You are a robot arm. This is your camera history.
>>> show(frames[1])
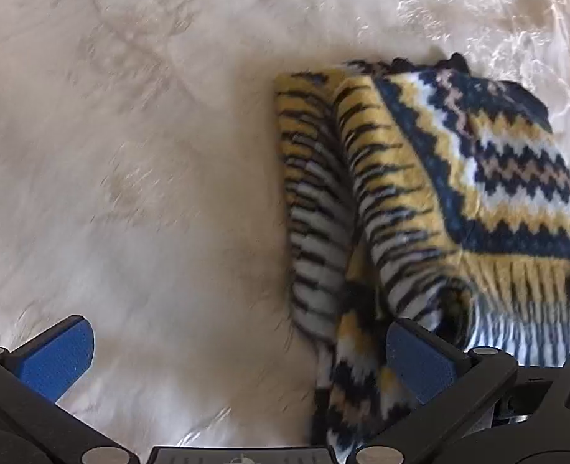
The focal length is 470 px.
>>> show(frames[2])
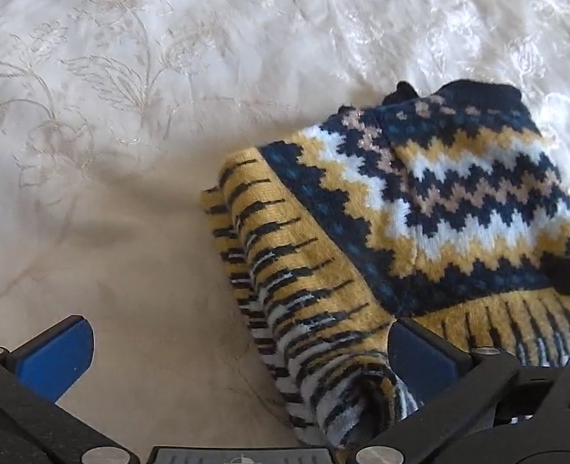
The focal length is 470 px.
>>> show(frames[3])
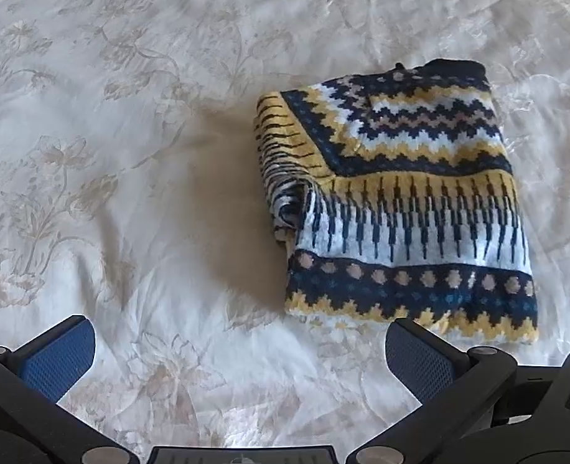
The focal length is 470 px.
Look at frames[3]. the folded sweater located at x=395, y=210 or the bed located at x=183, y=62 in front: the folded sweater
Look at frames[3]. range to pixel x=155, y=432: 0.306 meters
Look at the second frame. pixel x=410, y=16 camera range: 0.364 meters
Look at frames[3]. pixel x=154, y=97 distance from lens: 0.459 meters
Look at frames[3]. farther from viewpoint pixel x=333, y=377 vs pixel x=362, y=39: pixel x=362, y=39
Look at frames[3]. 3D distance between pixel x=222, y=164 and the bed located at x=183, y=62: 0.163 meters
